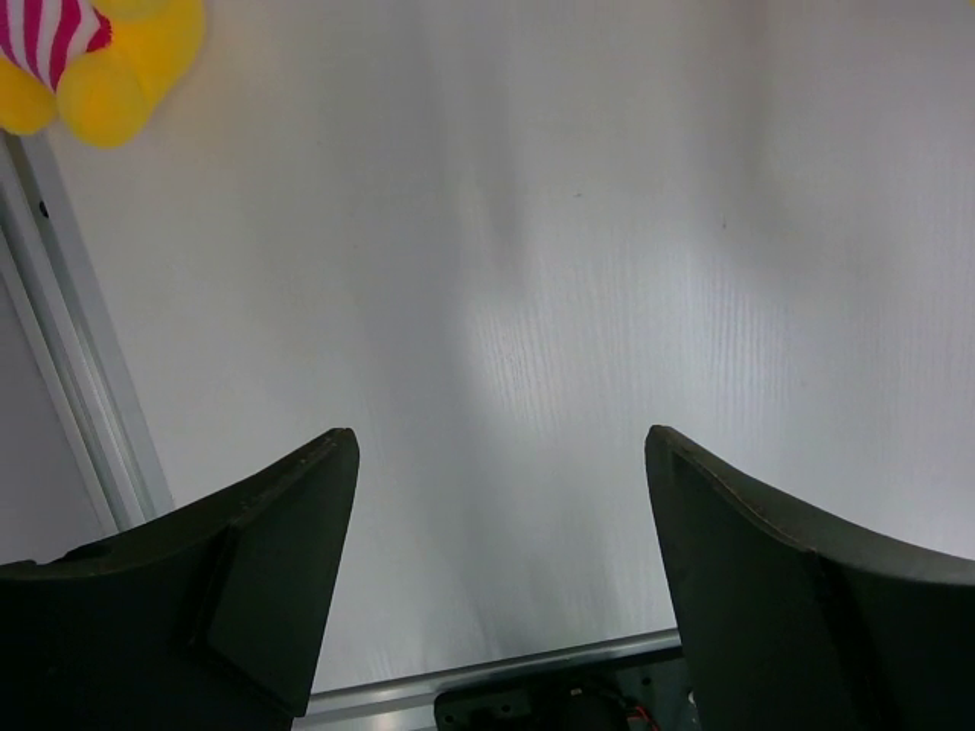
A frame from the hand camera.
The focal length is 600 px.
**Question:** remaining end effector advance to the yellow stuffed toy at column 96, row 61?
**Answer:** It's 0.167 m.

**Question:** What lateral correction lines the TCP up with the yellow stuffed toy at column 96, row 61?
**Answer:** I'd say 0.165 m to the left.

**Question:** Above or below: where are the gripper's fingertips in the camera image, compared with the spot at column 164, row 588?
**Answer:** The gripper's fingertips appear above the spot at column 164, row 588 in the camera image.

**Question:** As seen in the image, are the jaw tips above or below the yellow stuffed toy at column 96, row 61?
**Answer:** In the image, the jaw tips are below the yellow stuffed toy at column 96, row 61.

